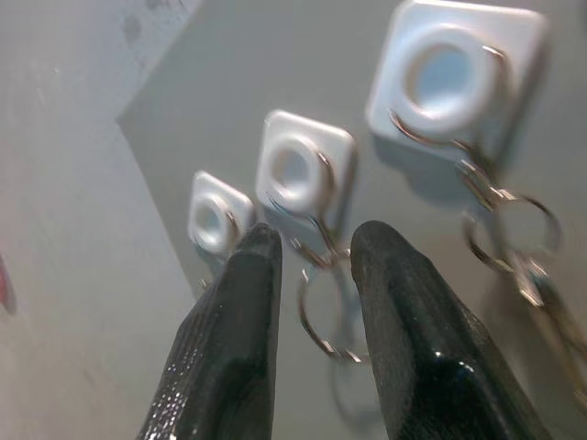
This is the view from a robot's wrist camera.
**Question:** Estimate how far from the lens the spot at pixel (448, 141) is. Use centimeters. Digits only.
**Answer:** 10.5

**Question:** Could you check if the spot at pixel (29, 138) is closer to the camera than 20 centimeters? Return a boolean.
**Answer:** False

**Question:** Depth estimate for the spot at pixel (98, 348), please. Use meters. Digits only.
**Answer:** 0.341

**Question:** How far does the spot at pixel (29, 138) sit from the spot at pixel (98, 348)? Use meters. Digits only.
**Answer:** 0.202

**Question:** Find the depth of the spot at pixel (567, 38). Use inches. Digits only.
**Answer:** 3.3

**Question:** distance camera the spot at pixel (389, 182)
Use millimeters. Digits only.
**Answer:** 121

